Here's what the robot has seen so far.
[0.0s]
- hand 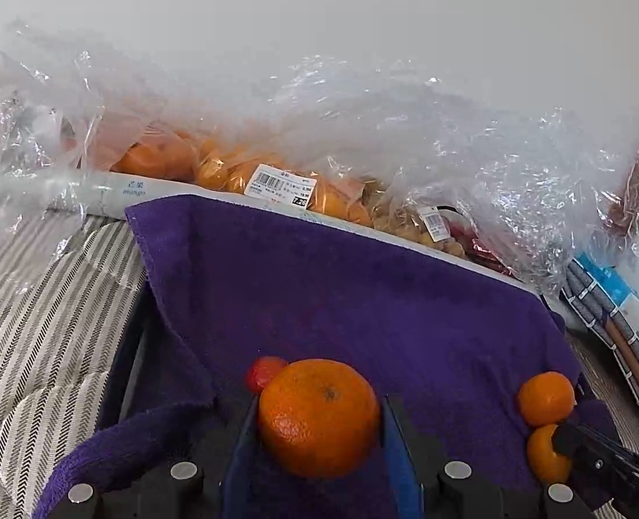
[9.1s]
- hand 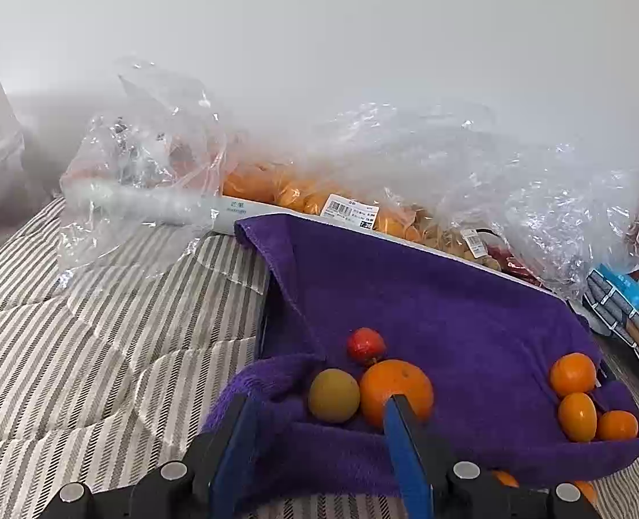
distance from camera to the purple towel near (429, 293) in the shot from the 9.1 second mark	0.31 meters
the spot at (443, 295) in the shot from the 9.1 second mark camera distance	0.32 meters
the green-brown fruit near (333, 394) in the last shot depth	0.16 meters
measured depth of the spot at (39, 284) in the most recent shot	0.20 meters
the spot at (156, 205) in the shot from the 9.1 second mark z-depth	0.25 meters
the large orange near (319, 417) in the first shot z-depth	0.10 meters
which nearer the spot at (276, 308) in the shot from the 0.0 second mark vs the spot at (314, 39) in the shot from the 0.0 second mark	the spot at (276, 308) in the shot from the 0.0 second mark
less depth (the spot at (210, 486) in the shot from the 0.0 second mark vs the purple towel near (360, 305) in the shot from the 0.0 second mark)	the spot at (210, 486) in the shot from the 0.0 second mark
